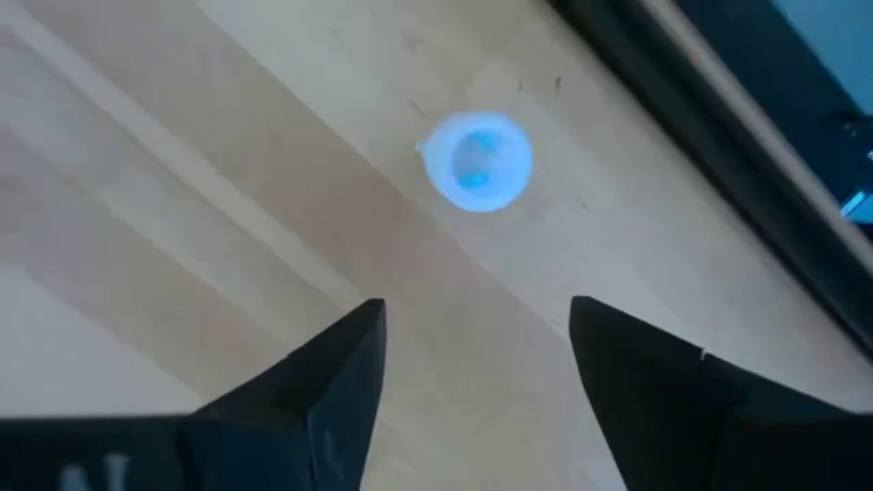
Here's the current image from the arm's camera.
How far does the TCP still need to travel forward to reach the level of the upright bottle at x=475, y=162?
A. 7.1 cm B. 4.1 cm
B. 4.1 cm

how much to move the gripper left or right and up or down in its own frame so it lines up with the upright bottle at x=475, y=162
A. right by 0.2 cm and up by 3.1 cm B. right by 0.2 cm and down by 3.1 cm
A. right by 0.2 cm and up by 3.1 cm

